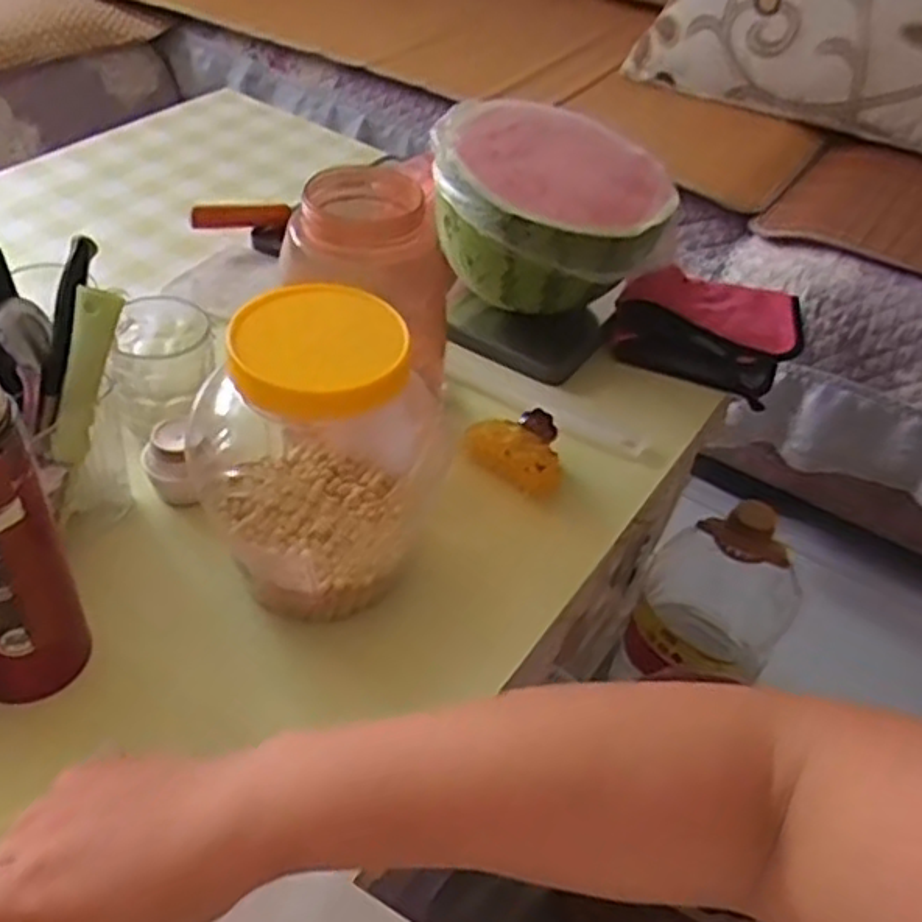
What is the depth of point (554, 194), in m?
0.705
